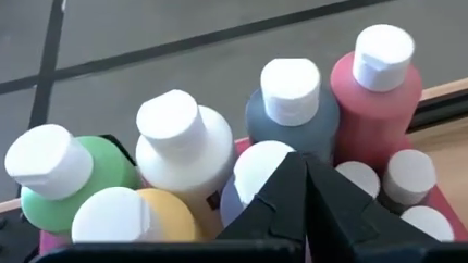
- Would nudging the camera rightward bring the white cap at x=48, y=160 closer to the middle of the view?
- No.
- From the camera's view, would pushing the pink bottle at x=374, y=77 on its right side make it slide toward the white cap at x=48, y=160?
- Yes.
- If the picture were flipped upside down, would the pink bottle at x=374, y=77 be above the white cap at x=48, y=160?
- No.
